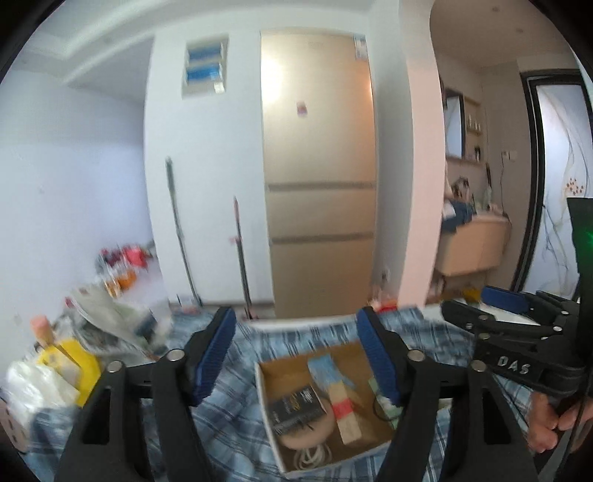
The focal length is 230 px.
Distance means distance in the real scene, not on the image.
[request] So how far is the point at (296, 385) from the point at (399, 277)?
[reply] Approx. 1202 mm
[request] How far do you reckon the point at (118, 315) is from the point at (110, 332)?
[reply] Approx. 66 mm
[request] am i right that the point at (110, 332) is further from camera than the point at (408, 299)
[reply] No
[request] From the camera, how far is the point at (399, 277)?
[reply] Approx. 1321 mm
